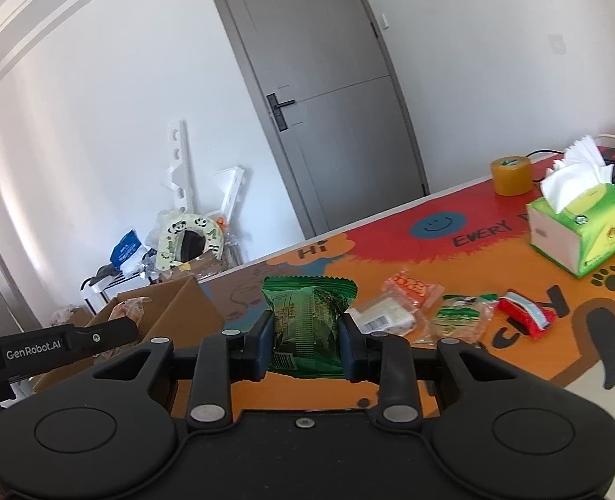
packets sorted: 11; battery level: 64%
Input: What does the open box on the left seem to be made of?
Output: It seems to be made of brown cardboard.
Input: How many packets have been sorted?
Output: 11 packets have been sorted.
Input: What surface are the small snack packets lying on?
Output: A colourful, mostly orange and red tabletop
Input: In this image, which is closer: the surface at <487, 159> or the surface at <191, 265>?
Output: the surface at <487, 159>
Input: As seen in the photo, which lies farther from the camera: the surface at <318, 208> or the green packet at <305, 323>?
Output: the surface at <318, 208>
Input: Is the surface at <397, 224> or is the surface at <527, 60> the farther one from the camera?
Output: the surface at <527, 60>
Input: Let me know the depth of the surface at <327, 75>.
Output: 174.9 centimeters
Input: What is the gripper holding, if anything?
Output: It is holding a shiny green packet between its jaws.
